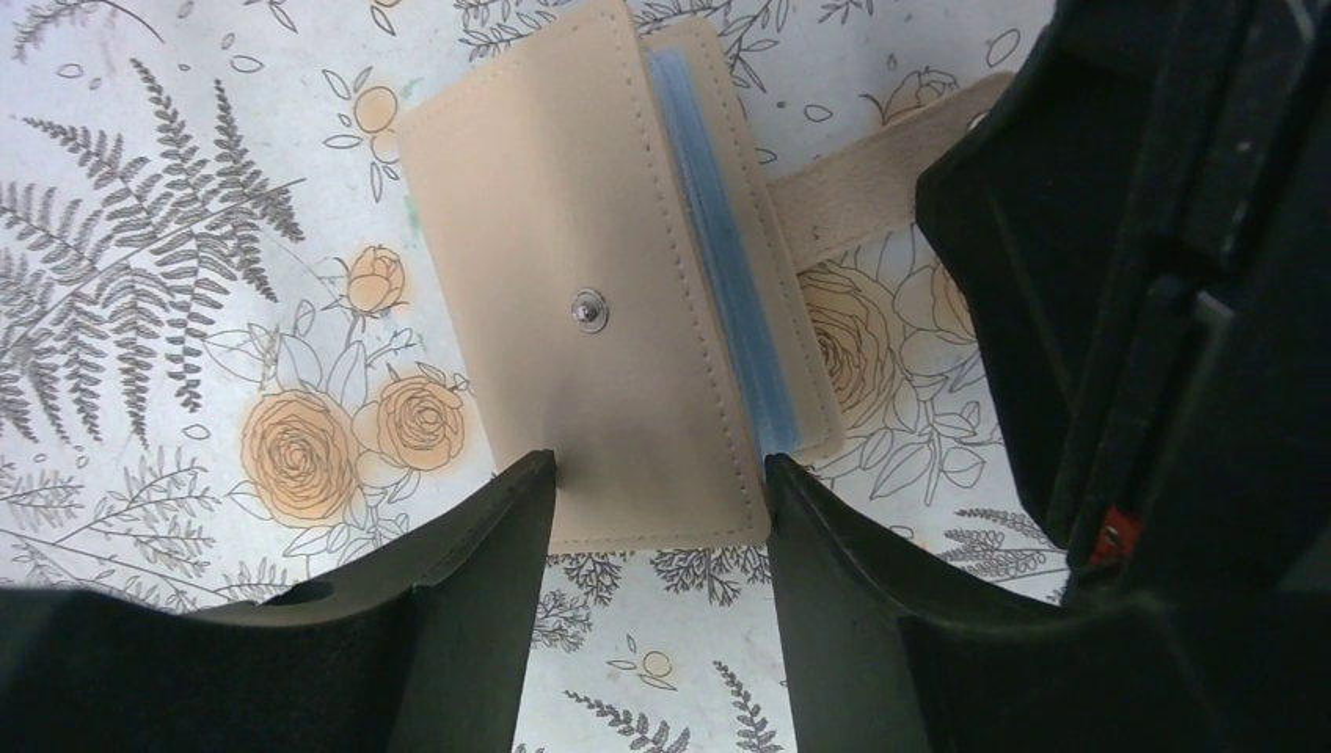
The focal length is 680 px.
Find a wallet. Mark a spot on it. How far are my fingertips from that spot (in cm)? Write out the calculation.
Where the fingertips would meet: at (659, 469), depth ≈ 14.9 cm
Wallet: at (612, 254), depth ≈ 13.1 cm
Forward = object depth − fingertip depth = 13.1 − 14.9 = -1.8 cm
Right of the fingertips ≈ -0.9 cm
Down from the fingertips ≈ -4.4 cm
Total distance = √(forward² + right² + down²) = √((-1.8)² + (-0.9)² + (-4.4)²) = 4.8 cm
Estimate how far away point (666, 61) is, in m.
0.150
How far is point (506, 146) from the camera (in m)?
0.136
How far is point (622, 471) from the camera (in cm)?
14.1
